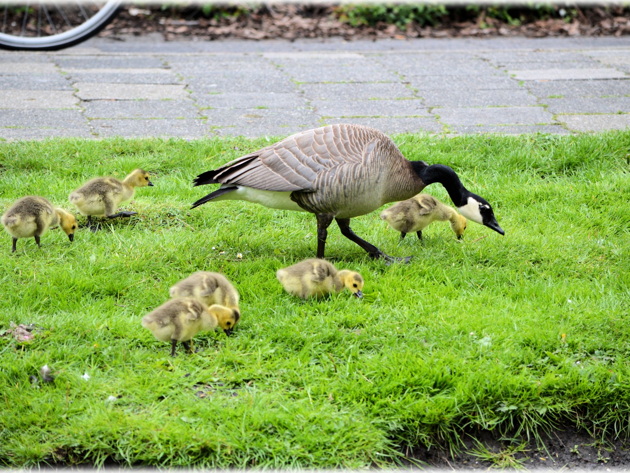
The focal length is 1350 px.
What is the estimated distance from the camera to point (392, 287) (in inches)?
361

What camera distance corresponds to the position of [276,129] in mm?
14513

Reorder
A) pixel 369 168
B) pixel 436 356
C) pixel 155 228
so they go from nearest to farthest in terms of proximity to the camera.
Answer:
pixel 436 356 < pixel 369 168 < pixel 155 228

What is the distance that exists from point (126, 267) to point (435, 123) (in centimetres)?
639

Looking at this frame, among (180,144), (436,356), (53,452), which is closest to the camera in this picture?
(53,452)

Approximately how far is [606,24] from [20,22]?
10194 mm

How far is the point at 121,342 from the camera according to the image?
7804 mm

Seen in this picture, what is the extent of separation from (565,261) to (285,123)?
5590 mm

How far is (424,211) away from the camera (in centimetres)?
1017

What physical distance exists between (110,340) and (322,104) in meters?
8.65

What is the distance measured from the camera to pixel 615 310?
848 centimetres

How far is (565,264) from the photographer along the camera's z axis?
9889mm

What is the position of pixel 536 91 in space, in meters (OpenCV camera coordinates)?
(2.82, -1.85, 17.16)

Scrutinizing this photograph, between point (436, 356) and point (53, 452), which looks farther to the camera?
point (436, 356)

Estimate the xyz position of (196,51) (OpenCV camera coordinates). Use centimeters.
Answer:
(-182, -283, 2067)

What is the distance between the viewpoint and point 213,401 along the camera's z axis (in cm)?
696

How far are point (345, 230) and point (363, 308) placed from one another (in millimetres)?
1614

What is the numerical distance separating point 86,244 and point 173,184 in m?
2.00

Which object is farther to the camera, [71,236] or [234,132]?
[234,132]

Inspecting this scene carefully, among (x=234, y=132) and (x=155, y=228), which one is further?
(x=234, y=132)

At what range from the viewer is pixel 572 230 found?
10938 mm

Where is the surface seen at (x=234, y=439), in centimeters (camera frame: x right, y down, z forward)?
(-39, 98, 653)

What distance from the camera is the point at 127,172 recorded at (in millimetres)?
12378
